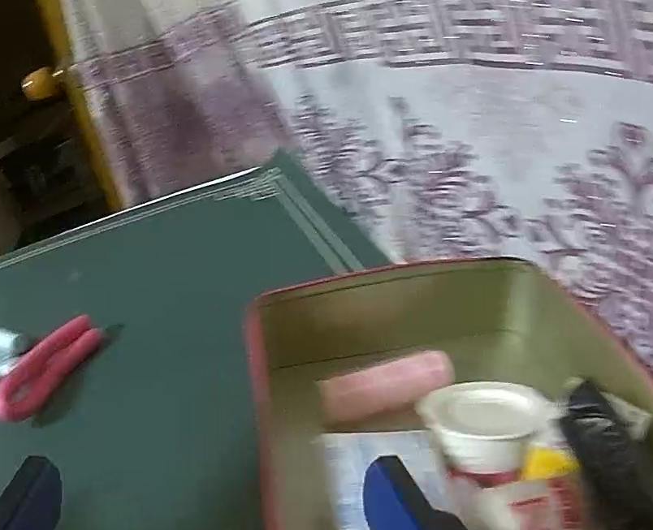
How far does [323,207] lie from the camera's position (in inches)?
21.00

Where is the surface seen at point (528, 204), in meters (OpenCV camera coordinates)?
(0.116, -0.036, 0.268)

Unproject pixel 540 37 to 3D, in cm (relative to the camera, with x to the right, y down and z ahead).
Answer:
(10.8, -11.0, 20.7)

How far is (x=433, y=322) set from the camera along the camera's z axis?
30.9 cm

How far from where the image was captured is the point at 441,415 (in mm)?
228

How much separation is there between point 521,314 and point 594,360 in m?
0.071

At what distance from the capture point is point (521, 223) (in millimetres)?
280

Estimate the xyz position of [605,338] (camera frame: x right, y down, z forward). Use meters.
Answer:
(0.148, 0.032, 0.230)

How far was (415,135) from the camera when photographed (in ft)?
1.018

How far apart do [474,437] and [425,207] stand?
0.175 metres

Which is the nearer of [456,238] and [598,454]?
[598,454]

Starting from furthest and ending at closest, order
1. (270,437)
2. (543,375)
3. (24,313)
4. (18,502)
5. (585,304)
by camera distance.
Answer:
(24,313)
(543,375)
(585,304)
(270,437)
(18,502)

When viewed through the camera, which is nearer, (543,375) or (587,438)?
(587,438)

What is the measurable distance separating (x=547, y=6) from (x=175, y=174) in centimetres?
63.0

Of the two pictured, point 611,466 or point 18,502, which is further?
point 611,466

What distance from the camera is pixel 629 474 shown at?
0.466 ft

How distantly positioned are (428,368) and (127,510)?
0.593ft

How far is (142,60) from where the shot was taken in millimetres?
653

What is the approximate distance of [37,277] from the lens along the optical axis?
20.03 inches

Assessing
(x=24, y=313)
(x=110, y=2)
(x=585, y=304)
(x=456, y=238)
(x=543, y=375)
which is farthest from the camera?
(x=110, y=2)

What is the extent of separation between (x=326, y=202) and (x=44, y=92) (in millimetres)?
533

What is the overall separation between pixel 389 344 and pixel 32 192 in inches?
129.20

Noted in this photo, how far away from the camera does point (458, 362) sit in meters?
0.299
